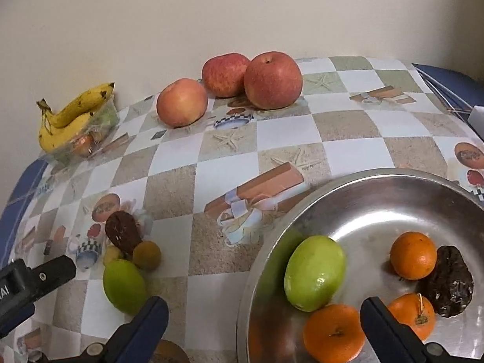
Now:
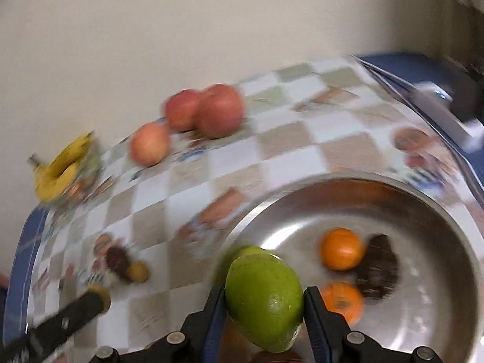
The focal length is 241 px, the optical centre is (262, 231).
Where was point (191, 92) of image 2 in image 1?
[239, 56]
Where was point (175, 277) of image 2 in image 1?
[197, 260]
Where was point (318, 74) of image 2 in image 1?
[376, 71]
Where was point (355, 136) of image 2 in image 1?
[420, 138]
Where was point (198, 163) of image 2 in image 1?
[240, 131]
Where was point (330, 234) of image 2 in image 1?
[404, 237]
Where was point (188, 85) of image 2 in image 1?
[234, 51]
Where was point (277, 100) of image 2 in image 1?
[333, 85]
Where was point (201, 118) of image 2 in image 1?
[249, 84]
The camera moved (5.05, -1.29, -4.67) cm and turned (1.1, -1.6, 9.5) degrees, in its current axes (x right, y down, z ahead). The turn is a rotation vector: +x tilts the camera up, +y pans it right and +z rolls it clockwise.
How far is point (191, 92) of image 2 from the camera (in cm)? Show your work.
Match in image 1: (239, 56)
Lens distortion: too large to triangulate
Depth by eye ≈ 33.4 cm
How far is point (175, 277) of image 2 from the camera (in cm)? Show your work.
Match in image 1: (197, 260)
Lens distortion: too large to triangulate
Depth by eye ≈ 24.7 cm
